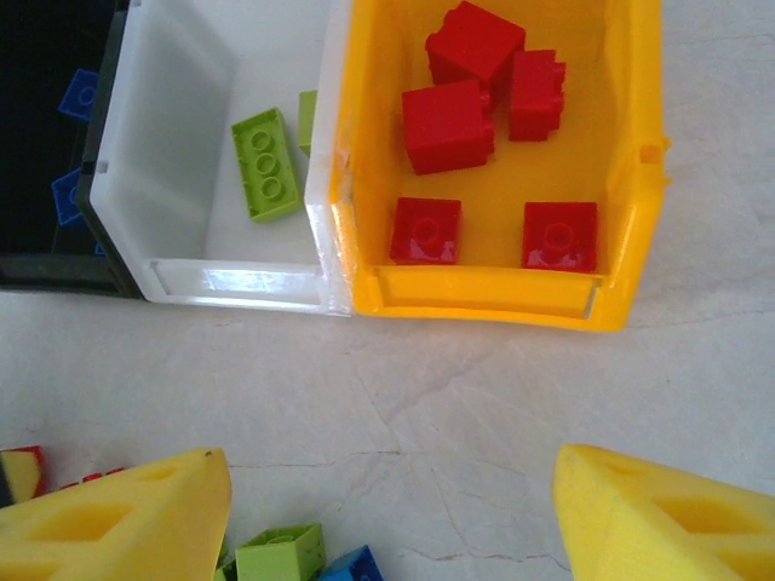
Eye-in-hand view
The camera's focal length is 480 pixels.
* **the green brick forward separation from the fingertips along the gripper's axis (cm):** 7.3
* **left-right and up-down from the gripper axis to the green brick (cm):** left by 4.8, then down by 13.2
